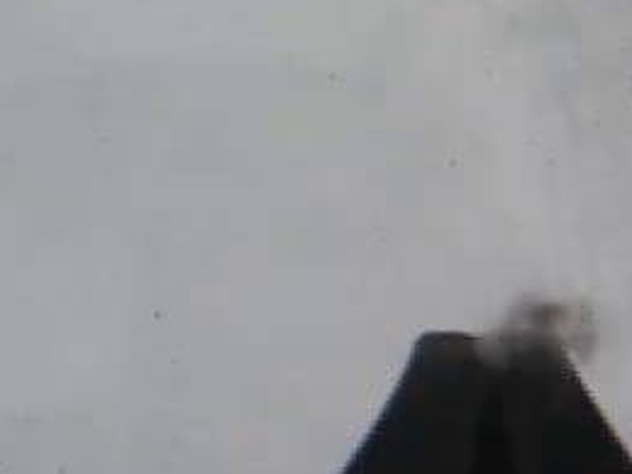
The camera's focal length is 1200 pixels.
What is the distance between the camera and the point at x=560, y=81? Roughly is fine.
25 cm
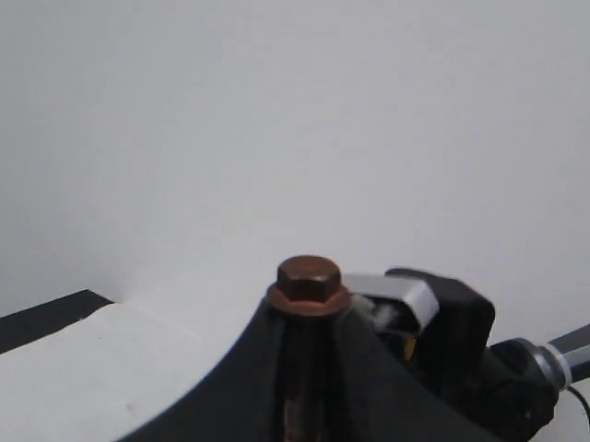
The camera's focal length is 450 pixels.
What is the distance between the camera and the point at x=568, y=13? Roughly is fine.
52 cm
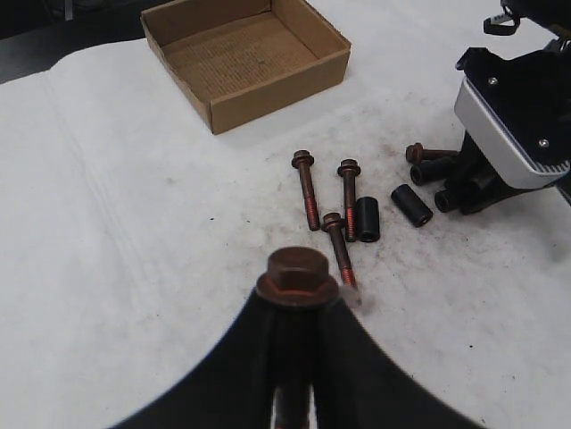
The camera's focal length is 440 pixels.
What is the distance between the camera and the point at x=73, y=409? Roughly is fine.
27 cm
